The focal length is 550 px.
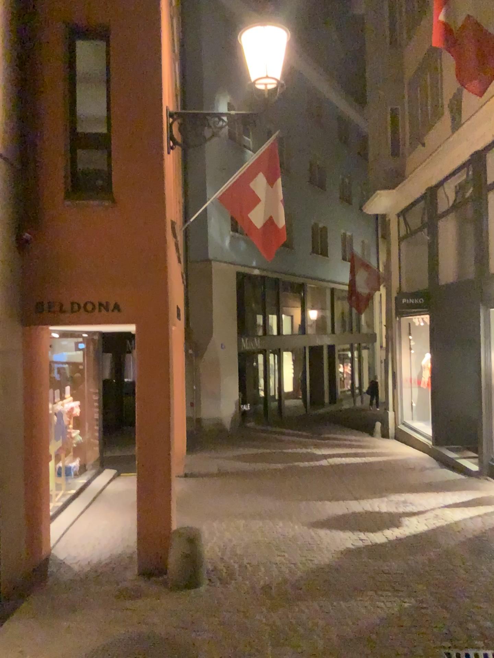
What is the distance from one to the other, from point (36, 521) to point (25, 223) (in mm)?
2452

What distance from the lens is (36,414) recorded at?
15.0 ft

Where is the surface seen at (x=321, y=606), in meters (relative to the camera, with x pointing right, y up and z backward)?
(0.54, -2.03, -3.91)

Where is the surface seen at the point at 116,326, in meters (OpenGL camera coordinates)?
(-1.13, -0.04, -4.77)

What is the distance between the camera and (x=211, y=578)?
441 cm

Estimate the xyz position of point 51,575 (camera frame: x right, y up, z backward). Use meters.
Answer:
(-1.55, -2.03, -4.38)

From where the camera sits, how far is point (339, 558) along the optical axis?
15.9 ft

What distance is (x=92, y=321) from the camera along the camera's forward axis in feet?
15.4

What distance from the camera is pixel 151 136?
4.76 m

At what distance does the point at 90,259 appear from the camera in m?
4.68

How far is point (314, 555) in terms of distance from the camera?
489 centimetres

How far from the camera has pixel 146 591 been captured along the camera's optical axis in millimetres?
4141

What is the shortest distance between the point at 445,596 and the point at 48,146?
15.7ft

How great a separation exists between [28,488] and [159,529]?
1111 millimetres

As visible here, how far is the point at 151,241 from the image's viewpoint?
186 inches

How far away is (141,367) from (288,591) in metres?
2.10

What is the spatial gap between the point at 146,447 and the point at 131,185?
2247 millimetres
